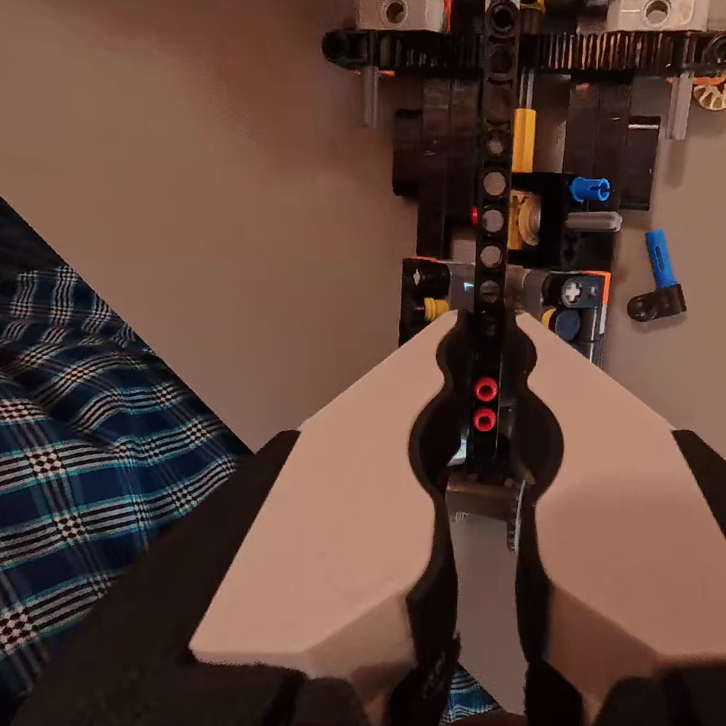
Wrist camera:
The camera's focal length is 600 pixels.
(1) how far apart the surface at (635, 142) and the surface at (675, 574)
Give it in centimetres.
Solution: Somewhere around 11.8 cm.
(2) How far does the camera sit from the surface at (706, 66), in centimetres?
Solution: I'd estimate 12.8 cm.
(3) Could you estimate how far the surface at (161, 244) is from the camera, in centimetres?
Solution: Roughly 21.4 cm.
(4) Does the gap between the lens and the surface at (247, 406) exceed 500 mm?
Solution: Nope
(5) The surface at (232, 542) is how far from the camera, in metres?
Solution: About 0.080 m.
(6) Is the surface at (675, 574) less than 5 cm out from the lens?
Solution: Nope
